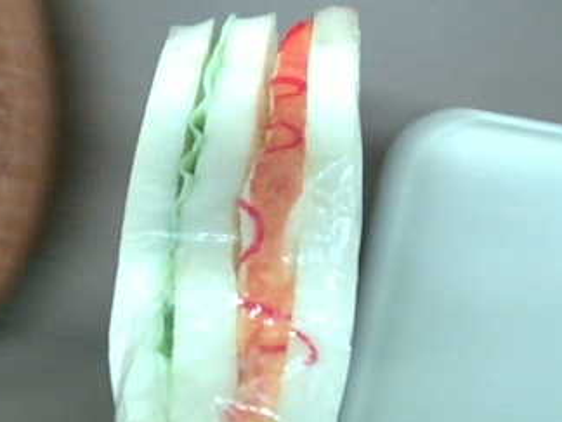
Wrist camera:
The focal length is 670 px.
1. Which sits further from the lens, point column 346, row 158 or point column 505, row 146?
Point column 505, row 146 is further away.
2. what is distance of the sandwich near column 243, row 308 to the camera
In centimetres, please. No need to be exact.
Around 13 cm.
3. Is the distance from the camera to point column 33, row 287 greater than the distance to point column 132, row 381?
Yes.
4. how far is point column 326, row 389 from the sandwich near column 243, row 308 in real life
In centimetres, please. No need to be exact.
It comes to 2 cm.
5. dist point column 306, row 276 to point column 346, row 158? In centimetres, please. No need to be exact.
They're about 3 cm apart.
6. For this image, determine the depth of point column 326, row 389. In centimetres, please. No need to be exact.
12 cm or so.
